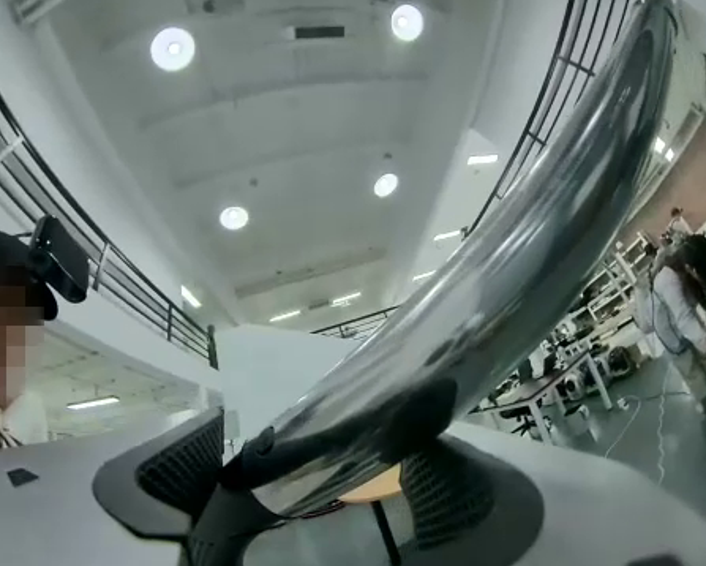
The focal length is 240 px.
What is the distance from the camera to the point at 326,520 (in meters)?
2.302

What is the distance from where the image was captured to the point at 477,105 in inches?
153.38

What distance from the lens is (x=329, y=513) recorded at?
8.206 ft

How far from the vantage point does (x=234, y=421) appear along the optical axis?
9.445 ft
